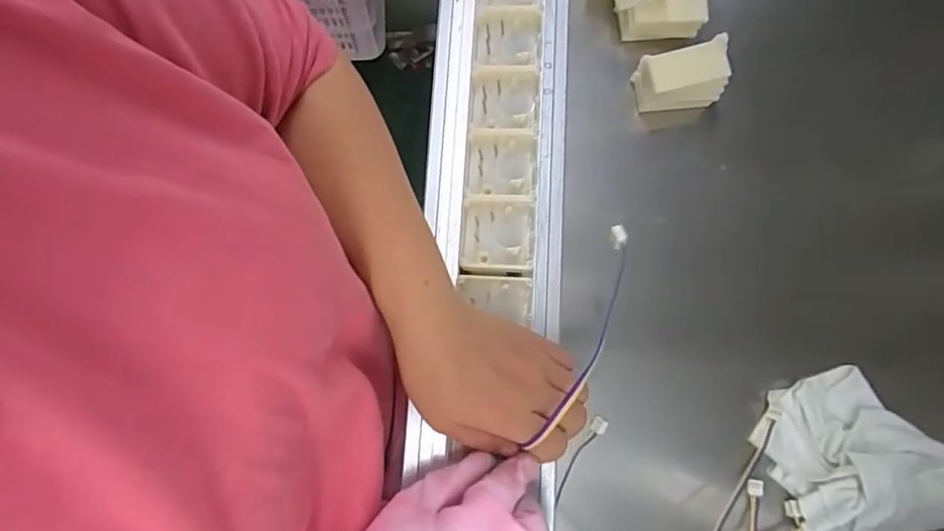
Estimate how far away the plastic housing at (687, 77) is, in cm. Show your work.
Endpoints: (634, 92), (730, 65)
Physical size ≈ 9.6 cm
Apparent size = √((730 − 634)² + (92 − 65)²) = 100 px
Focal length ≈ 530 px
Depth = focal length × physical size ÷ apparent size = 530 × 9.6 ÷ 100 = 50.9 cm
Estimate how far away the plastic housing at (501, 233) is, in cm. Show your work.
Endpoints: (502, 195), (503, 272)
Physical size ≈ 5.4 cm
Apparent size = √((503 − 502)² + (272 − 195)²) = 77 px
Depth = focal length × physical size ÷ apparent size = 530 × 5.4 ÷ 77 = 37.2 cm
